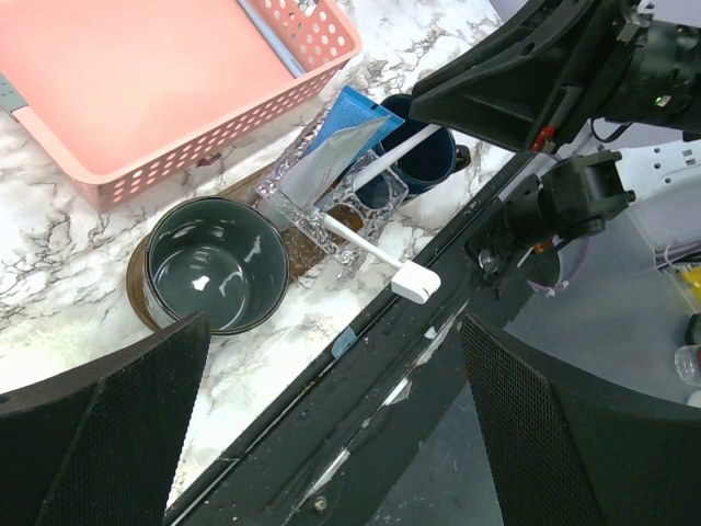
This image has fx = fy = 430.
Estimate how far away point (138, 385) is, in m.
0.100
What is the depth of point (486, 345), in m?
0.122
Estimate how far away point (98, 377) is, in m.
0.089
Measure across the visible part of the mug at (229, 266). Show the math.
Real size: about 8.8 cm
Edges: (144, 266), (288, 266)
Size in the image = 288 - 144 = 144 px
